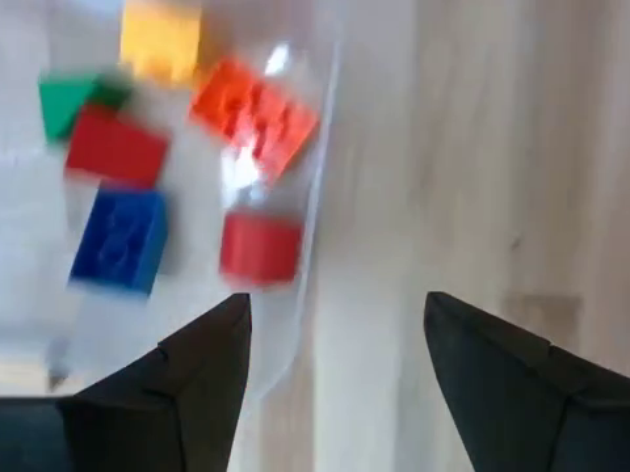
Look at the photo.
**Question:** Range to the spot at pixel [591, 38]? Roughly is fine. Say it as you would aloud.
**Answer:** one hundred eighty-nine millimetres

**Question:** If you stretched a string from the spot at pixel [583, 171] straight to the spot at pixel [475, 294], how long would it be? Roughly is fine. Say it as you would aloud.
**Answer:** seventy-five millimetres

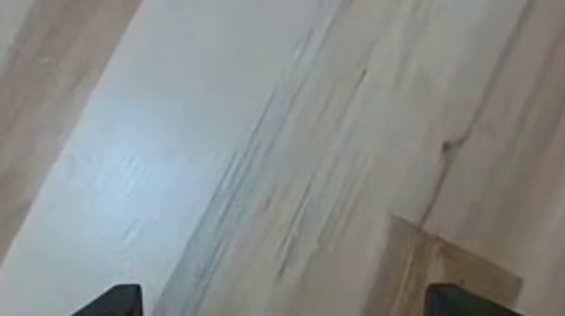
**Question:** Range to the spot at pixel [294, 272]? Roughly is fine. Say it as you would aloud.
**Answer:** one hundred ninety millimetres

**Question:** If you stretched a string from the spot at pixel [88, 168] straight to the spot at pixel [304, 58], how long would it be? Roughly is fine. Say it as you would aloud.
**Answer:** sixty-nine millimetres

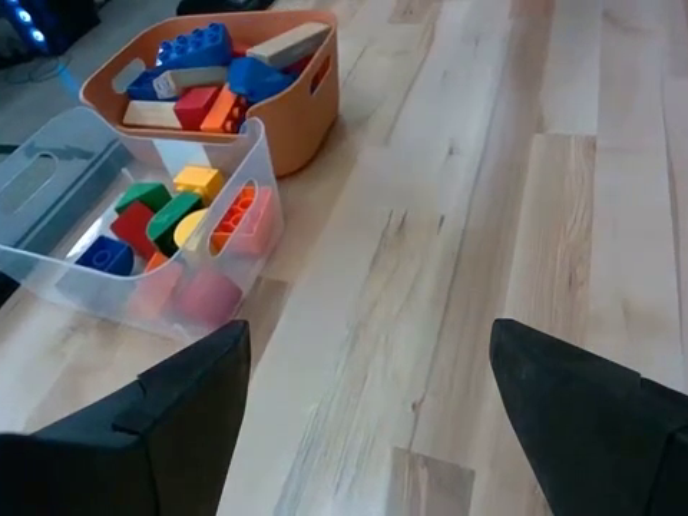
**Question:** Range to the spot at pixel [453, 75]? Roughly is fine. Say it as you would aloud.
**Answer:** four hundred forty-two millimetres

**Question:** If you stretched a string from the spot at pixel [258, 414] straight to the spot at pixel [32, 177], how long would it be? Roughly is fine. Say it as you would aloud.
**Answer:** two hundred sixty-seven millimetres

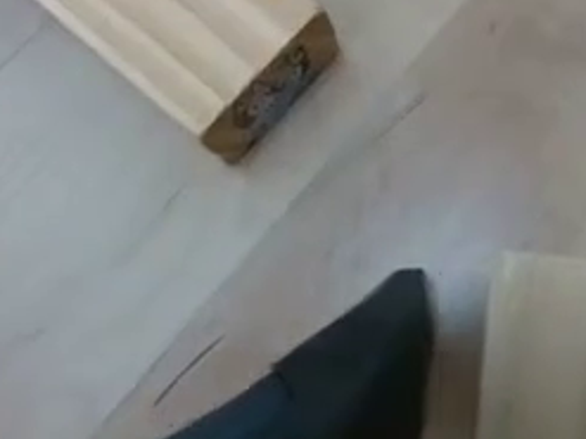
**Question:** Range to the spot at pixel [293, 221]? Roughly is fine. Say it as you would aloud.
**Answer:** one hundred nine millimetres

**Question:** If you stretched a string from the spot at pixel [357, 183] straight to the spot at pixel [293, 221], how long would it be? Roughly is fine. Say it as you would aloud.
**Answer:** ten millimetres

